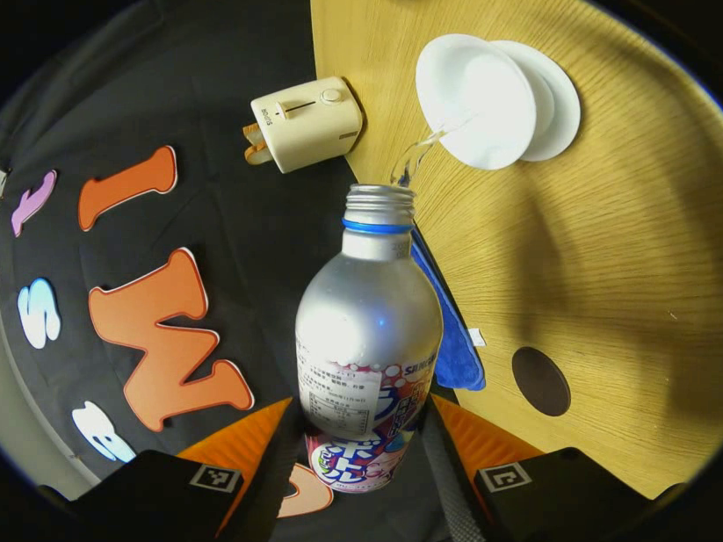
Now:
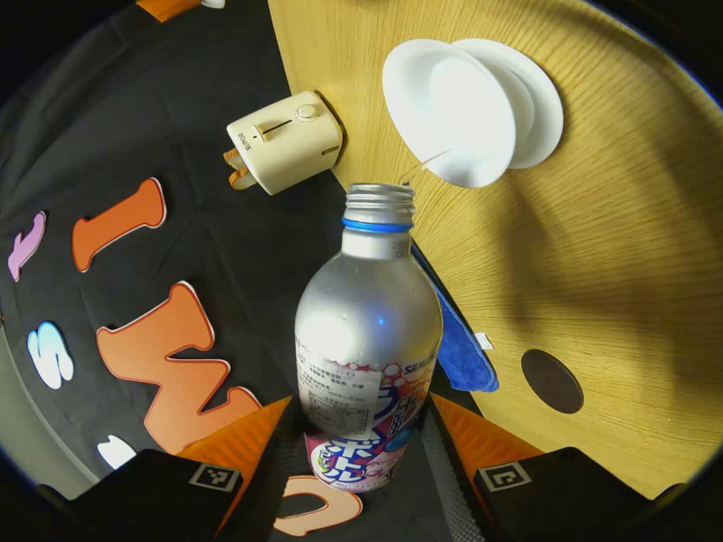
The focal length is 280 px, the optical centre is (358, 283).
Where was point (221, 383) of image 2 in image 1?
[208, 354]
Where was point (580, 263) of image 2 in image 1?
[581, 259]
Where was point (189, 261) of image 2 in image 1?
[193, 229]
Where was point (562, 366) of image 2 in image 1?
[553, 365]
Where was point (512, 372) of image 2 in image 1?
[501, 370]
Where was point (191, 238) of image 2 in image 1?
[198, 207]
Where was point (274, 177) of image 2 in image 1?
[289, 156]
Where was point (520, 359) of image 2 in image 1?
[511, 357]
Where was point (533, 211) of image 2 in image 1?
[542, 205]
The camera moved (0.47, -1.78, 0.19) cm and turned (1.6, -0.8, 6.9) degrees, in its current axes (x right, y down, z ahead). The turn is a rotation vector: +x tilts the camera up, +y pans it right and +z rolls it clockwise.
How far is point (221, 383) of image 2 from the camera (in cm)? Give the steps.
Match in image 1: (208, 354)
Lens distortion: too large to triangulate
Depth ≈ 48.6 cm
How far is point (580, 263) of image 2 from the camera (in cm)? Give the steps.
Match in image 1: (581, 259)
Lens distortion: too large to triangulate
Depth ≈ 14.2 cm
